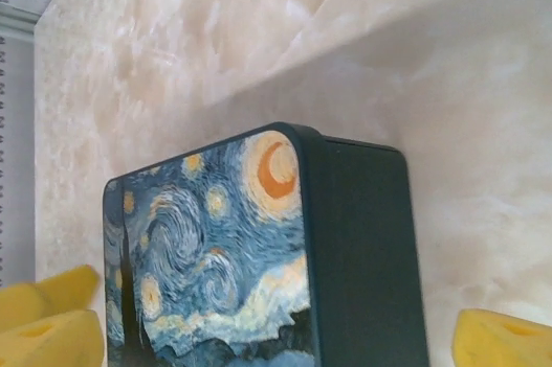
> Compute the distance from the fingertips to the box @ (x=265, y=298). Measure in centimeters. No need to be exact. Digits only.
5
